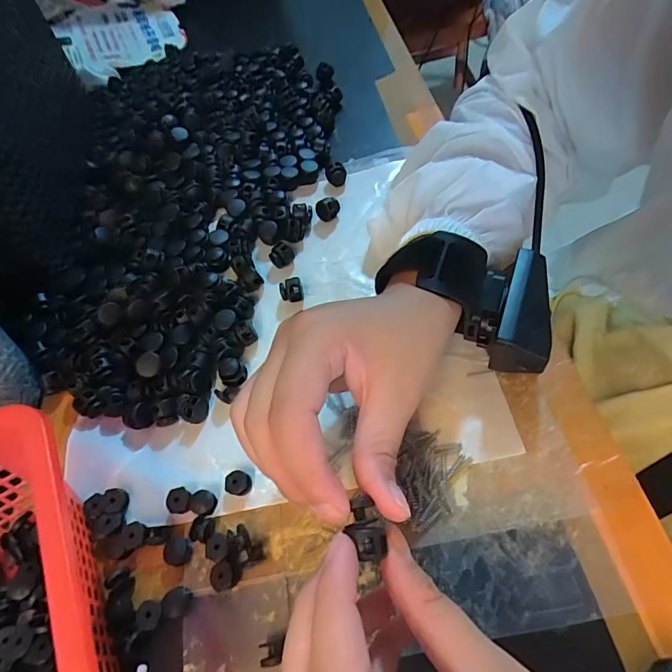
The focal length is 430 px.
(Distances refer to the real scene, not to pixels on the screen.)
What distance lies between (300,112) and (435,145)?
0.573 ft

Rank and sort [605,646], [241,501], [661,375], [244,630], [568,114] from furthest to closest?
[661,375], [568,114], [241,501], [244,630], [605,646]

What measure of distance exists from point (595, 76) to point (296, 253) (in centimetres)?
21.6

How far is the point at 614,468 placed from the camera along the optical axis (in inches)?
9.00

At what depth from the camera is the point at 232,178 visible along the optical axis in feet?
1.242

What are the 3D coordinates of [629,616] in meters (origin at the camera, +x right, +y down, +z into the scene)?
(0.133, 0.127, 0.196)

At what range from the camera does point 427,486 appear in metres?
0.232

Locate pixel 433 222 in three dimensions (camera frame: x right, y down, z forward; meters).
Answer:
(0.057, -0.066, 0.253)

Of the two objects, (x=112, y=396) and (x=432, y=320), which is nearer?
(x=432, y=320)

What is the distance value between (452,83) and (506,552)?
1894mm

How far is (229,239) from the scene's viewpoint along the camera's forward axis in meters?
0.339

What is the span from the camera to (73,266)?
13.73 inches

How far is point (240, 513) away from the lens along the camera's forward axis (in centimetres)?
24.4

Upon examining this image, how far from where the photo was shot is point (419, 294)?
220 mm

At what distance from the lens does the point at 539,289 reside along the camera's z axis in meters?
0.249

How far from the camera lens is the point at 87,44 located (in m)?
0.535

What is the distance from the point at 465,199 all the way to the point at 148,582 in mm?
277

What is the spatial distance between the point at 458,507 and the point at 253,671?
0.128m

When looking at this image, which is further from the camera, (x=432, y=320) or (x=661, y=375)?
(x=661, y=375)

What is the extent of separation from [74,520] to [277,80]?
1.396 feet

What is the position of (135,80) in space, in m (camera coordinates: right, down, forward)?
(-0.226, -0.289, 0.490)

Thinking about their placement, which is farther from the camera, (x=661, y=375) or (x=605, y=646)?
(x=661, y=375)

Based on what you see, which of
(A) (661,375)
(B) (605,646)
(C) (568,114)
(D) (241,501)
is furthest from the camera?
(A) (661,375)
